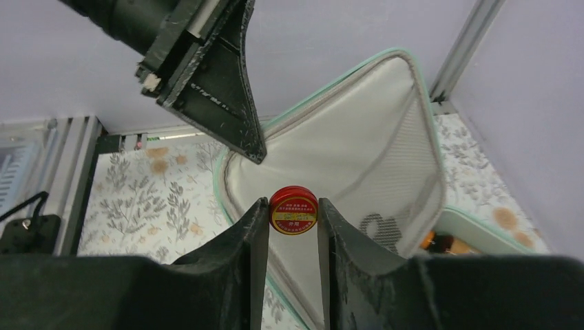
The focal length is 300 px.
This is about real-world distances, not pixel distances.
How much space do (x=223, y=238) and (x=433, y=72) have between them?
0.66m

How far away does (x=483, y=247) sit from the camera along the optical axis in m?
0.41

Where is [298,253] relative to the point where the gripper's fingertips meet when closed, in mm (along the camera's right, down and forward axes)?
(4, 49, 86)

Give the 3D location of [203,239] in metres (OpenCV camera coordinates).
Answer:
(-0.137, 0.107, 0.445)

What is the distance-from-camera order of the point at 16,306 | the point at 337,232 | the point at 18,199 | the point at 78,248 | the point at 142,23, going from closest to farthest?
1. the point at 16,306
2. the point at 337,232
3. the point at 142,23
4. the point at 78,248
5. the point at 18,199

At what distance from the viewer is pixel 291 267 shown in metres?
0.23

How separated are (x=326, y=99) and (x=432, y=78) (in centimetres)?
49.0

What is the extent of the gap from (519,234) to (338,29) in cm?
44.9

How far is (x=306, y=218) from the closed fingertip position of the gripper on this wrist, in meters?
0.009

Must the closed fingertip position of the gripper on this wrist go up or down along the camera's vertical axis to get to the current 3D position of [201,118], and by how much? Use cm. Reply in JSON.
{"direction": "up", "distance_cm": 5.4}

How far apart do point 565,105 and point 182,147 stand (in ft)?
1.98

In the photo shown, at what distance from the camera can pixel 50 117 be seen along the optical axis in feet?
1.84

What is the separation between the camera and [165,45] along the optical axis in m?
0.18

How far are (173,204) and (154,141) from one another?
0.16 meters

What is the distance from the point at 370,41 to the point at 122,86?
0.46m

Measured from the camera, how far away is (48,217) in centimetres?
44.3

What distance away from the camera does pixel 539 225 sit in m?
0.48

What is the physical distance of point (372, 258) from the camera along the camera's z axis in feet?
0.25

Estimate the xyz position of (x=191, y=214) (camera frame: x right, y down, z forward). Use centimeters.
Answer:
(-16.3, 7.2, 46.7)

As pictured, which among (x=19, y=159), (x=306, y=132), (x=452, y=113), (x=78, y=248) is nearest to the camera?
(x=306, y=132)

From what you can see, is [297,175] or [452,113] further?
[452,113]

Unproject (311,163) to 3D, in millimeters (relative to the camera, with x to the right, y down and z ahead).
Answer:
(15, -4, 259)

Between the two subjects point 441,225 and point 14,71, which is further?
point 14,71

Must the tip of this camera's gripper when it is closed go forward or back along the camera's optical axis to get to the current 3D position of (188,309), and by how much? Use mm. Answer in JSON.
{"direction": "back", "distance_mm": 104}

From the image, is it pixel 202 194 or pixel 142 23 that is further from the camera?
pixel 202 194

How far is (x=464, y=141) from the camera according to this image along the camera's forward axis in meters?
0.58

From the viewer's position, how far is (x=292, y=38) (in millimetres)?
511
